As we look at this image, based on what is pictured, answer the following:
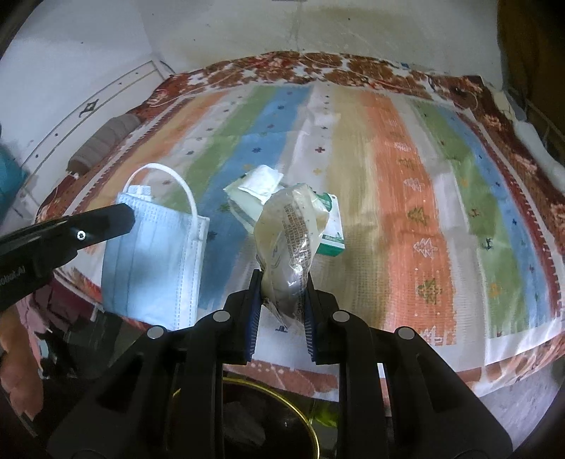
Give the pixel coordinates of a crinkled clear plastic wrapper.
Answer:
(291, 226)

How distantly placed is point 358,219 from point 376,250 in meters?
0.06

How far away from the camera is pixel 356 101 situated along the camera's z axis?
1.939 feet

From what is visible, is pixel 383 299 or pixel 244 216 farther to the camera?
pixel 244 216

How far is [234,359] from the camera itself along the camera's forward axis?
0.07 metres

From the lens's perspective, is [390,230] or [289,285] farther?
[390,230]

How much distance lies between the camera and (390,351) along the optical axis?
6.1 centimetres

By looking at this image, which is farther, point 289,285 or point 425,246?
point 425,246

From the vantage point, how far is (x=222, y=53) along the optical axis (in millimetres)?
953

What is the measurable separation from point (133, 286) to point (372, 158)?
442 mm

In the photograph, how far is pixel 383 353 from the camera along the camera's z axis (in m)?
0.06

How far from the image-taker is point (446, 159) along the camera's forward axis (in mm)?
388

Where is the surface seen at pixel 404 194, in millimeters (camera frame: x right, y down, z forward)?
(224, -53, 343)

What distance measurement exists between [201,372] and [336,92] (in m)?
0.82

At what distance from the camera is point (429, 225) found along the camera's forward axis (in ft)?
0.98

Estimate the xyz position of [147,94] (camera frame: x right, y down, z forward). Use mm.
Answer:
(-835, -812, 992)

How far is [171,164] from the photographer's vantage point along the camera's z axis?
49.2 centimetres

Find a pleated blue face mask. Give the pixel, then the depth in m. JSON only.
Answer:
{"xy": [155, 261], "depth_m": 0.120}

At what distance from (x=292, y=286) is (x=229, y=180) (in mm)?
356
